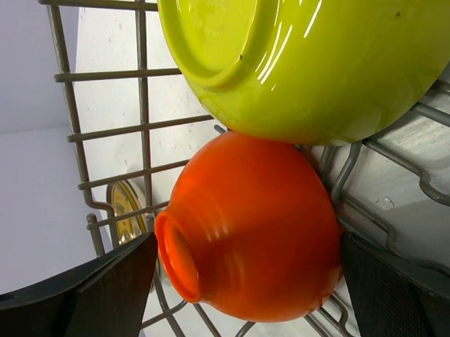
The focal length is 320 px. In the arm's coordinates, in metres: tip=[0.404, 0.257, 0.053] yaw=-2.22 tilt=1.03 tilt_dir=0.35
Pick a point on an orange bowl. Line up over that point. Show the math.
Orange bowl: pixel (248, 234)
Spot straight below the gripper: (246, 235)
Gap right in the picture ≈ 0.013 m
Gap up in the picture ≈ 0.008 m
Picture right, in the arm's axes = (cos(yaw), sin(yaw)) = (cos(-2.22), sin(-2.22)) = (-0.605, -0.797)
Picture up, in the arm's axes = (-sin(yaw), cos(yaw)) = (0.797, -0.605)
Move = gap right × picture right + gap up × picture up = 0.013 × (-0.605, -0.797) + 0.008 × (0.797, -0.605) = (-0.001, -0.015) m
Goal = tip + move = (0.404, 0.257) + (-0.001, -0.015) = (0.403, 0.242) m
Length of the move = √((-0.001)² + (-0.015)²) = 0.015 m
Lined up before the move (within 0.02 m)? 0.015 < 0.02, so yes
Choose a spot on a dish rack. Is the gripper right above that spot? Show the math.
Dish rack: pixel (343, 200)
Spot straight below the gripper: (246, 235)
Gap right in the picture ≈ 0.023 m
Gap up in the picture ≈ 0.016 m
Picture right, in the arm's axes = (cos(yaw), sin(yaw)) = (cos(-2.22), sin(-2.22)) = (-0.605, -0.797)
Picture up, in the arm's axes = (-sin(yaw), cos(yaw)) = (0.797, -0.605)
Move = gap right × picture right + gap up × picture up = 0.023 × (-0.605, -0.797) + 0.016 × (0.797, -0.605) = (-0.001, -0.028) m
Goal = tip + move = (0.404, 0.257) + (-0.001, -0.028) = (0.403, 0.229) m
Length of the move = √((-0.001)² + (-0.028)²) = 0.028 m
Lined up (within 0.02 m)? 0.028 ≥ 0.02, so no
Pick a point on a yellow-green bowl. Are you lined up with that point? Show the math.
Yellow-green bowl: pixel (291, 71)
Spot straight below the gripper: (246, 235)
Gap right in the picture ≈ 0.041 m
Gap up in the picture ≈ 0.072 m
Picture right, in the arm's axes = (cos(yaw), sin(yaw)) = (cos(-2.22), sin(-2.22)) = (-0.605, -0.797)
Picture up, in the arm's axes = (-sin(yaw), cos(yaw)) = (0.797, -0.605)
Move = gap right × picture right + gap up × picture up = 0.041 × (-0.605, -0.797) + 0.072 × (0.797, -0.605) = (0.033, -0.076) m
Goal = tip + move = (0.404, 0.257) + (0.033, -0.076) = (0.437, 0.181) m
Length of the move = √(0.033² + (-0.076)²) = 0.083 m
Lined up (within 0.02 m)? 0.083 ≥ 0.02, so no
